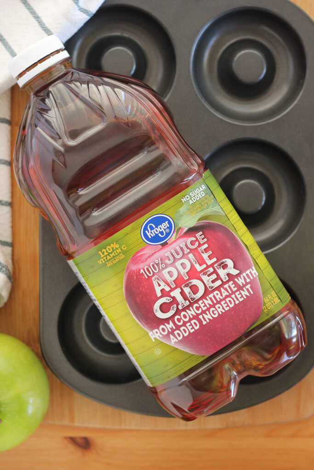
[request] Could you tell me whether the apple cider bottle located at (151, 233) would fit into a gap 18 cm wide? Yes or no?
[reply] yes
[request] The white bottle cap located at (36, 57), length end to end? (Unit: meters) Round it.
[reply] 0.04 m
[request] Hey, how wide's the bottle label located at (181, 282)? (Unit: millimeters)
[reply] 118 mm
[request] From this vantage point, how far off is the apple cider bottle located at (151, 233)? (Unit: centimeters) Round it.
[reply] 40 cm
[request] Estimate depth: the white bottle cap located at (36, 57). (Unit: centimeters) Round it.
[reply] 41 cm
